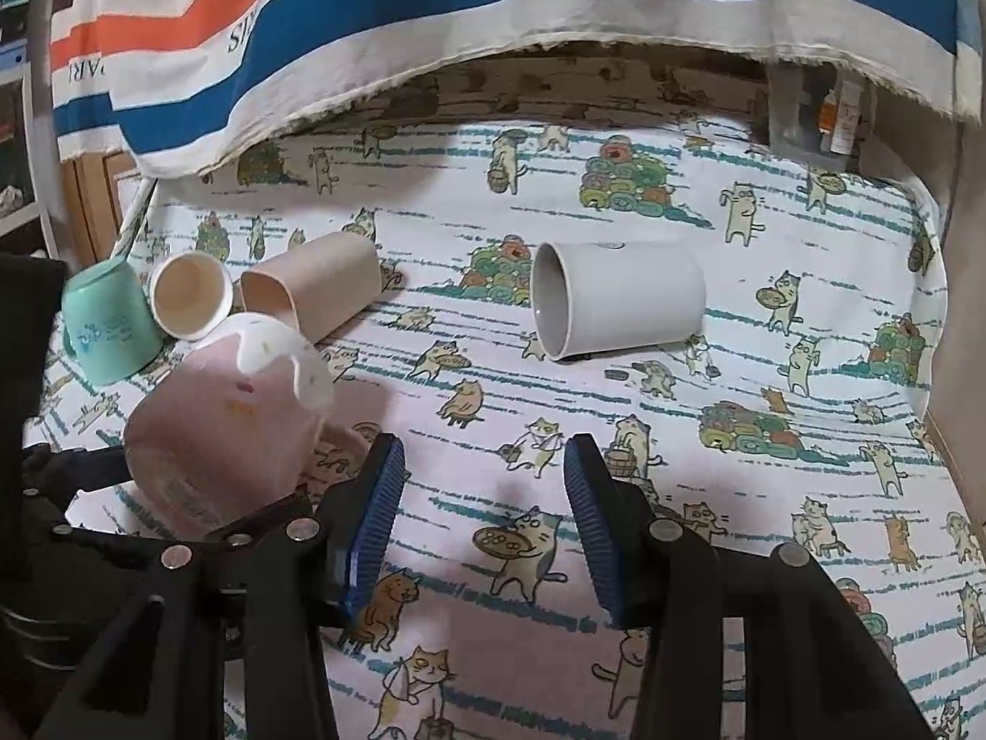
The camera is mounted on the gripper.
- How far would I have to move to get from the mint mug near (113,336) to the white cup near (595,296) in a straight line in cm? Answer in JSON.
- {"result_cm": 37.1}
- Checking: how far is the mint mug from my camera right now in cm? Answer in JSON.
- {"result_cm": 26.9}
- Tell me how far into the scene the white cup near (595,296) sits, measured from the camera. I need it in cm. Answer in JSON.
- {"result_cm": 26.5}
- How much jaw opening does the white cup near (595,296) require in cm? Answer in JSON.
- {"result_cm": 7.0}
- Distance of the beige square cup near (314,287) from the lens in cm? Answer in JSON.
- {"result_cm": 30.3}
